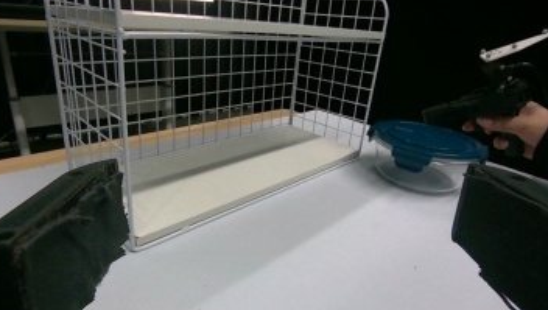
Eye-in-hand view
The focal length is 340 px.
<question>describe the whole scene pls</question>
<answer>The camera looks across a white tabletop between two dark gripper jaws, at a white wire shelf unit with an empty lower shelf. To the right of it is a clear round container with a blue-green lid, and a person's hand holds a black device at the right edge. The background is mostly dark, with some table or frame legs visible behind the shelf on the left.</answer>
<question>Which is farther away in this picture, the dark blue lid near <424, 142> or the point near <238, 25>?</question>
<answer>The dark blue lid</answer>
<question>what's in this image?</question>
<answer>A white wire rack with pale shelf boards stands on a white table next to a clear round container with a dark teal lid, with gripper jaws at the sides and a hand holding a black device on the right.</answer>
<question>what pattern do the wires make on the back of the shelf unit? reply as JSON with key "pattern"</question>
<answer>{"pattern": "grid"}</answer>
